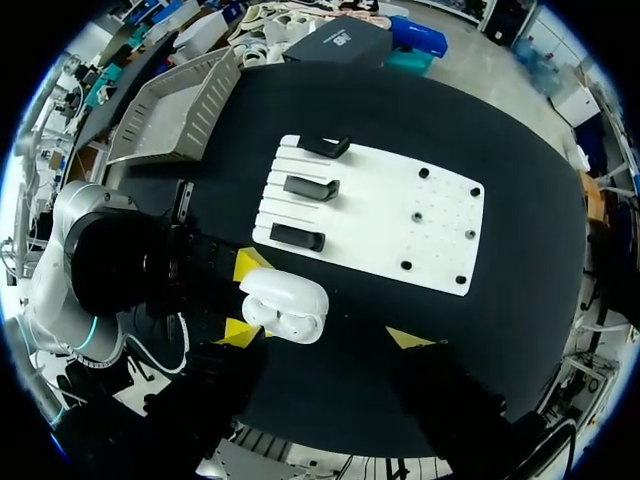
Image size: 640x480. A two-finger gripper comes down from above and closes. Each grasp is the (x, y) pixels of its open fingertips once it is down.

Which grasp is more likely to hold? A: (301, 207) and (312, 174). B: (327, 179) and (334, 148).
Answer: A

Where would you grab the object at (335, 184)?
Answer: [[309, 208], [317, 176]]

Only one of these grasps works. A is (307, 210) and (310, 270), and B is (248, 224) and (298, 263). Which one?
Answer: A

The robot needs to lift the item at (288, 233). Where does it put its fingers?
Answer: [[297, 254], [305, 221]]

